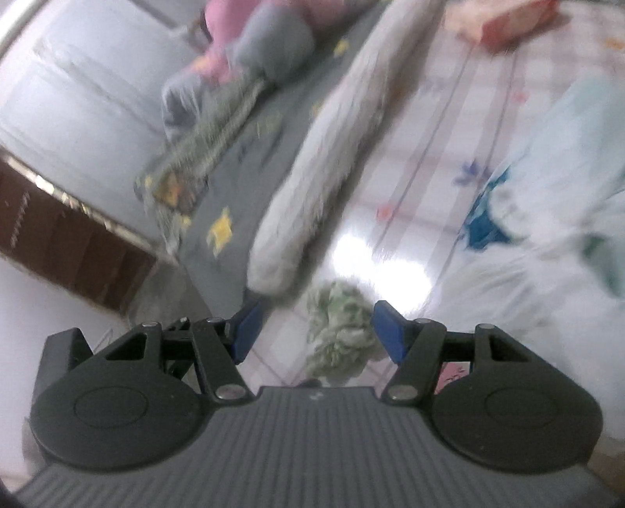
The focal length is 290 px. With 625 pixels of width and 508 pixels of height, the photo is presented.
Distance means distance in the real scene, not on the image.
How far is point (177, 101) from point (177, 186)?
542mm

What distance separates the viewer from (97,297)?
2300 mm

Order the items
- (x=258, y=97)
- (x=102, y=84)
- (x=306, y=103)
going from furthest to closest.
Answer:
(x=102, y=84), (x=258, y=97), (x=306, y=103)

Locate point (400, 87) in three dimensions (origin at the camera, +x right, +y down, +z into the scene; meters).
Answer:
(0.114, -0.215, 0.350)

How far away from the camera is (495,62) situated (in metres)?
0.265

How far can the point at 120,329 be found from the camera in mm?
2420

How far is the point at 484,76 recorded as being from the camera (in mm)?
269

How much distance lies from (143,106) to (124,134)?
12.24 inches

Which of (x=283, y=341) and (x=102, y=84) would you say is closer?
(x=283, y=341)

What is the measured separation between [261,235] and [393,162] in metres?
0.165

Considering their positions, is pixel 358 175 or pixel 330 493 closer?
pixel 330 493

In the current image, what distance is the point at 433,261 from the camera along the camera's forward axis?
0.768 ft

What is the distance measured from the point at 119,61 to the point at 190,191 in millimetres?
2568

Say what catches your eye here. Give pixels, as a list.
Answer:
- cloth (340,332)

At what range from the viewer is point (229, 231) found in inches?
16.33

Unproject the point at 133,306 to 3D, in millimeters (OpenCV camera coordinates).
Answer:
(-1942, 665, 2573)

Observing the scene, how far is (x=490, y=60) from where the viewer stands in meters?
0.272

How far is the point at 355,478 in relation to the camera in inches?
1.38
